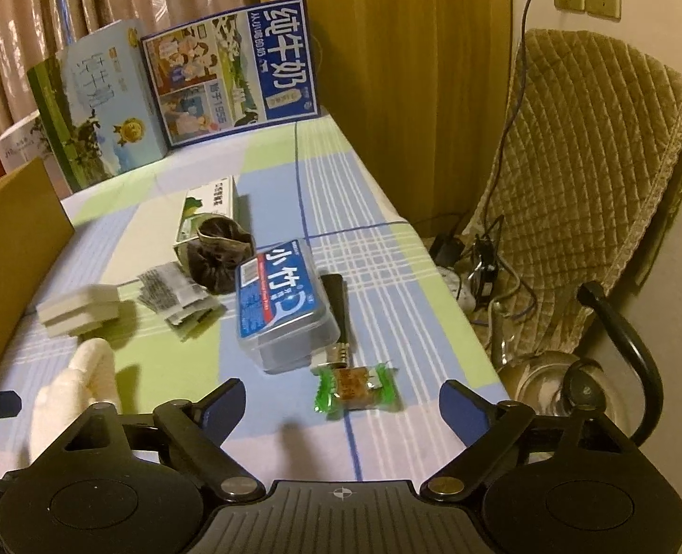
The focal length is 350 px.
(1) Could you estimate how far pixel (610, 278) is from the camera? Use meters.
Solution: 0.454
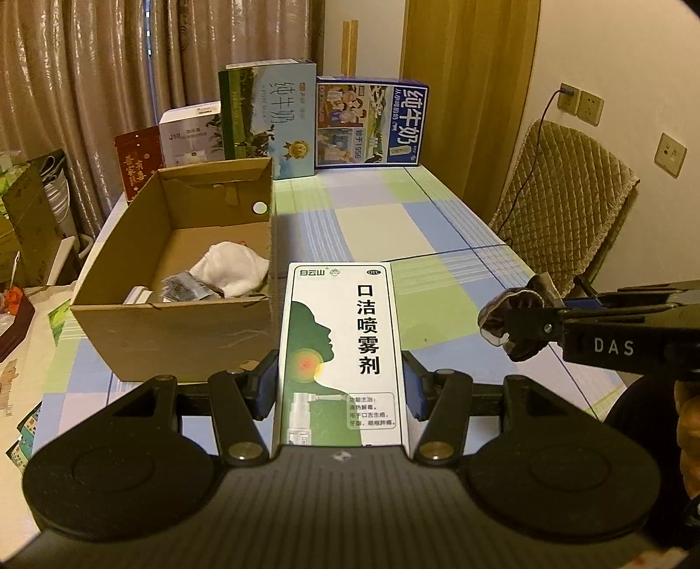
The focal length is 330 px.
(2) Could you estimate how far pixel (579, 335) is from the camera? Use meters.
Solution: 0.114
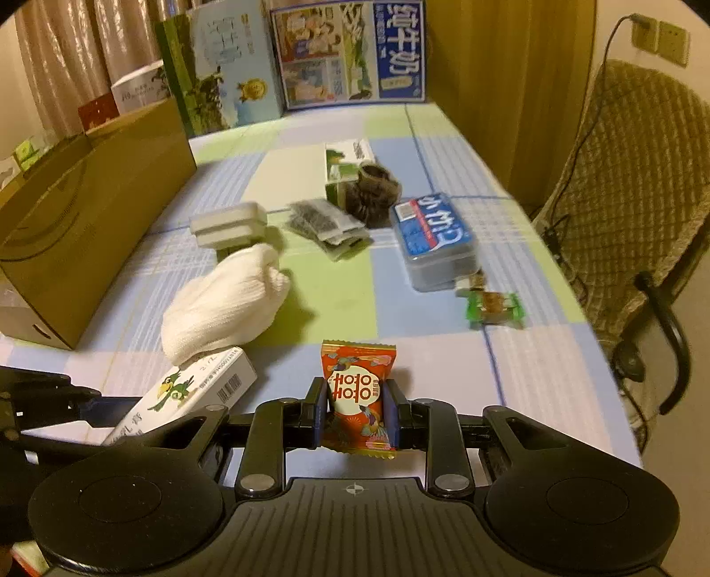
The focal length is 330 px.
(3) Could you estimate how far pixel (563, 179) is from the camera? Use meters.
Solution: 0.694
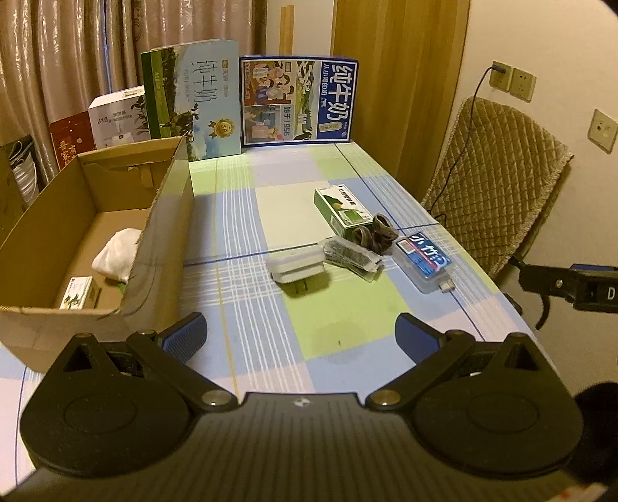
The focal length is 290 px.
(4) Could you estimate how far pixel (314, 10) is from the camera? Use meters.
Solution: 0.653
